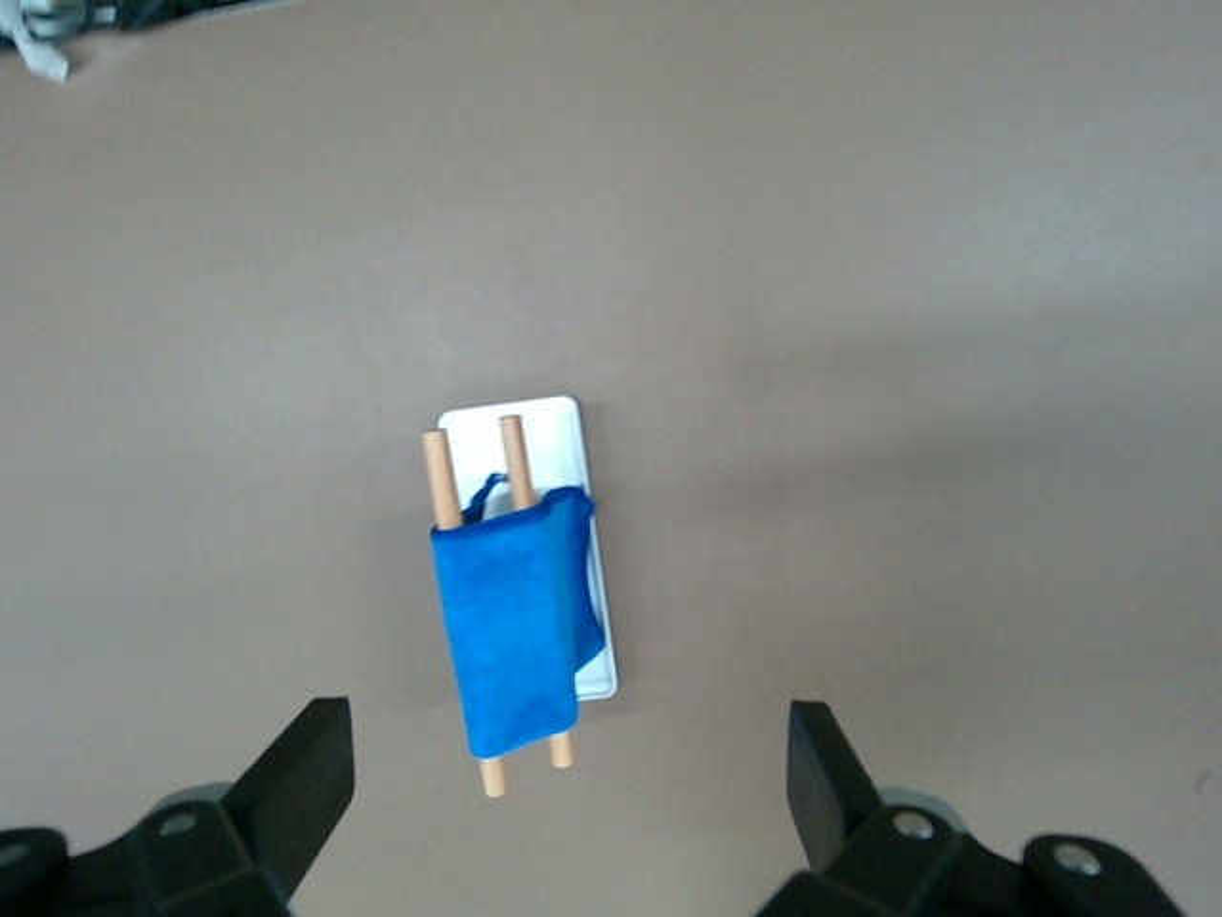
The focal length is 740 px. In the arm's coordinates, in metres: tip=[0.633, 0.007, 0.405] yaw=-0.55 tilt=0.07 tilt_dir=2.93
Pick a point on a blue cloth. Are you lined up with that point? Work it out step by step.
Blue cloth: pixel (524, 629)
Where the gripper would land: (640, 488)
Error right in the image ≈ -0.070 m
Error up in the image ≈ -0.073 m
Image right, in the arm's axes = (cos(yaw), sin(yaw)) = (cos(-0.55), sin(-0.55)) = (0.853, -0.523)
Image up, in the arm's axes = (-sin(yaw), cos(yaw)) = (0.523, 0.853)
Move = error right · image right + error up · image up = -0.070 · (0.853, -0.523) + (-0.073) · (0.523, 0.853) = (-0.098, -0.026) m
Goal = tip + move = (0.633, 0.007) + (-0.098, -0.026) = (0.535, -0.019) m
Length of the move = √((-0.098)² + (-0.026)²) = 0.101 m
Lined up (within 0.02 m)? 0.101 ≥ 0.02, so no
